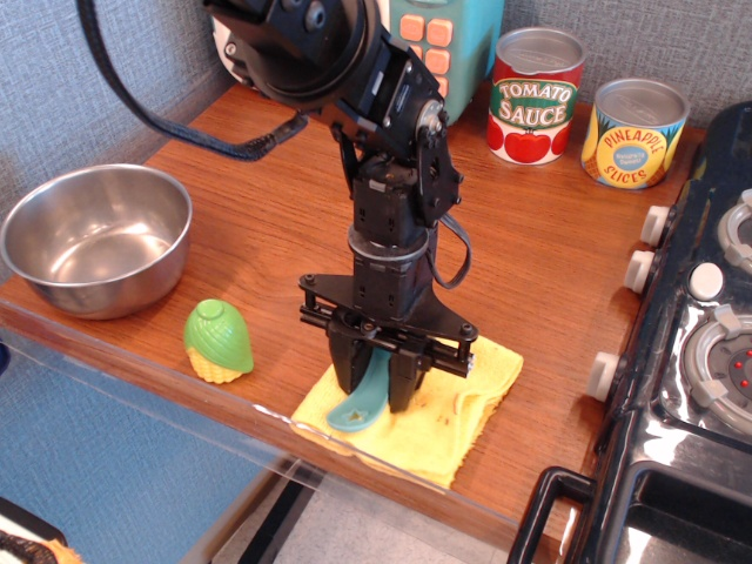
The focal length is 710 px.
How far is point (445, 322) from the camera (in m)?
0.367
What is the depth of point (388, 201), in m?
0.324
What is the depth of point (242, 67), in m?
0.258
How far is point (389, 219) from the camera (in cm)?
32.9
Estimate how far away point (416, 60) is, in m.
0.272
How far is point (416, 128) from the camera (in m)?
0.290
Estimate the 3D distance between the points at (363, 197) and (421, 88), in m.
0.066
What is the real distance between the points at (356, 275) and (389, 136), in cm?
10.1
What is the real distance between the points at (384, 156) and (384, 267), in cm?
5.3
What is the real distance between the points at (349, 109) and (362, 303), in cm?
13.5
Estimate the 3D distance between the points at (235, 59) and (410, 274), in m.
0.142
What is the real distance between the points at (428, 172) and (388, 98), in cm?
4.8
